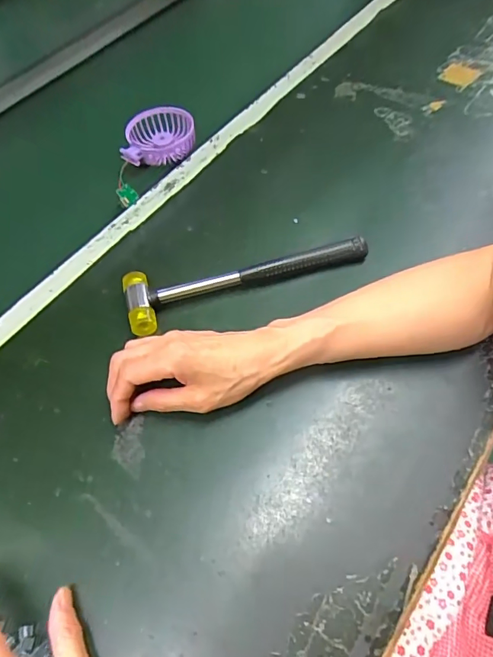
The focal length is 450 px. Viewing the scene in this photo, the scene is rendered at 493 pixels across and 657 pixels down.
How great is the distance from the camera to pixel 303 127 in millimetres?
569

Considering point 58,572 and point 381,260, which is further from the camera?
point 381,260

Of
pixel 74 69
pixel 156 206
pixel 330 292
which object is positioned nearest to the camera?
pixel 330 292

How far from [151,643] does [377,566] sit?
161mm

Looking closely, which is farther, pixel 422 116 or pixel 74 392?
pixel 422 116

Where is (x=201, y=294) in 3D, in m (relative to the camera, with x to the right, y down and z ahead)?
(-0.044, -0.033, 0.439)

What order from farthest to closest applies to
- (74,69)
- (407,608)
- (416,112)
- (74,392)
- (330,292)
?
(74,69) > (416,112) > (330,292) > (74,392) > (407,608)

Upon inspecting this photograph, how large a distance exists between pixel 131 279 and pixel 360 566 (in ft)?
1.01

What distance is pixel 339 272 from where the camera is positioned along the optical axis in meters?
0.46

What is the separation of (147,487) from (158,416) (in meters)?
0.06

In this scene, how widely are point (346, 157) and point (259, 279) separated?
0.21 m

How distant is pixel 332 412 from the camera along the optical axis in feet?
1.24

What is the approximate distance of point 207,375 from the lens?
1.150 feet

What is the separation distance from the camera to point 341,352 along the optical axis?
0.38m

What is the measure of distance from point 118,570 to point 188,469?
84 millimetres

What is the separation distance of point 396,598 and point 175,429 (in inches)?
7.90

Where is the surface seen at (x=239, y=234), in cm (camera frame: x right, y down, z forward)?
(-0.7, -10.2, 49.2)

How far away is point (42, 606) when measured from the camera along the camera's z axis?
1.034 feet

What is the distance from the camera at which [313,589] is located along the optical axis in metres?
0.31

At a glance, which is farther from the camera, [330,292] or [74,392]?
[330,292]

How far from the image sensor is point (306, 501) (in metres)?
0.34

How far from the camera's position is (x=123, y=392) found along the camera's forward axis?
14.01 inches

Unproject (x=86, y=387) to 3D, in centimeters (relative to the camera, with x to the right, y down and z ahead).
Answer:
(-14.1, 5.3, 40.2)
